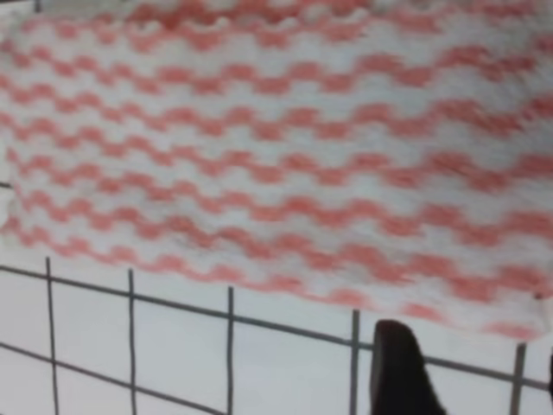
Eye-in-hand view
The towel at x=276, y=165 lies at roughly 6.5 inches from the camera.
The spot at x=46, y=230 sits 8.9 inches from the camera.
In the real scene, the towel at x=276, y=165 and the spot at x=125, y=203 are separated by 2.8 inches, point to point.
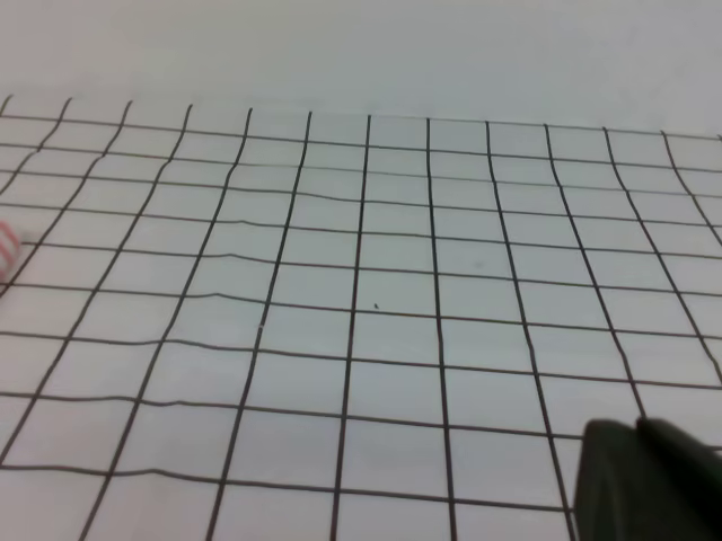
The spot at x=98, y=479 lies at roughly 11.3 inches from the camera.
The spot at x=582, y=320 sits 15.7 inches from the camera.
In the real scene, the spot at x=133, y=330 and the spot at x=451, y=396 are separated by 6.6 inches, point to point.
